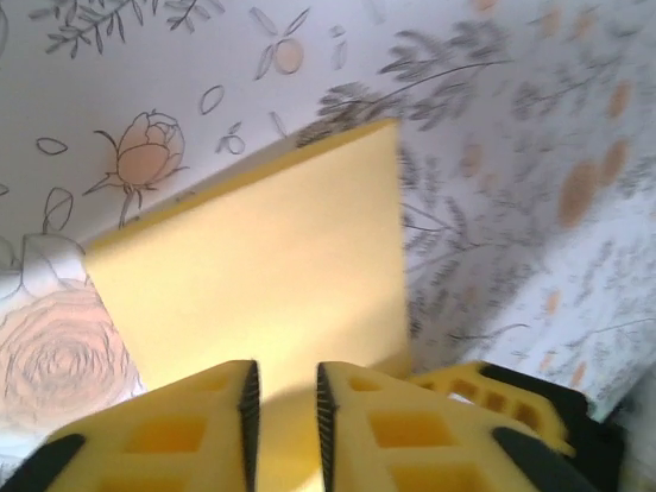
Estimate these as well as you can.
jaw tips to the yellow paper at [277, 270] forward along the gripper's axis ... 0.052 metres
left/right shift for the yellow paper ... Left 0.003 metres
